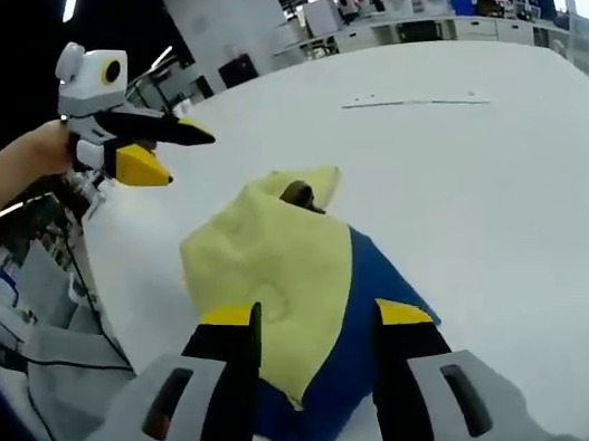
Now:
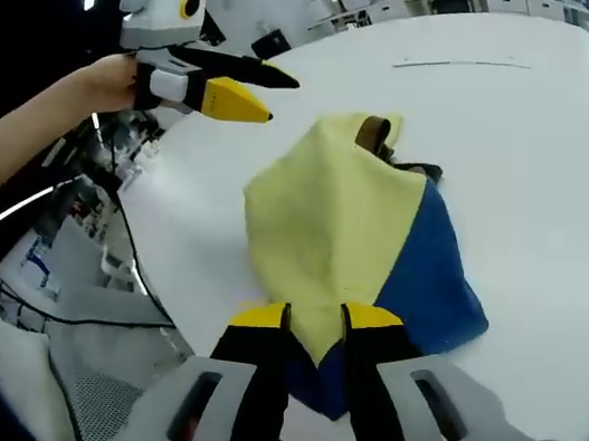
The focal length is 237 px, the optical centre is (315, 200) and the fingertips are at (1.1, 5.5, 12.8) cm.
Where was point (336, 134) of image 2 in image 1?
[264, 197]
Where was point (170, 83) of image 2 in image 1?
[90, 152]
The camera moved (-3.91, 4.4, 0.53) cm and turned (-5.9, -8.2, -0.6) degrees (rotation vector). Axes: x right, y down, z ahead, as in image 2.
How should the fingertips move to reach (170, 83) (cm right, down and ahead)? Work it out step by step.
Same point in image 1: (90, 152)
Lens distortion: too large to triangulate
Depth ≈ 13.5 cm
Right of the camera ≈ -10.7 cm
Down from the camera ≈ -8.7 cm
From the fingertips = (right, down, depth) - fingertips = (-10.7, -8.7, 13.5) - (1.1, 5.5, 12.8) = (-11.8, -14.2, 0.7) cm
Between the fingers? no
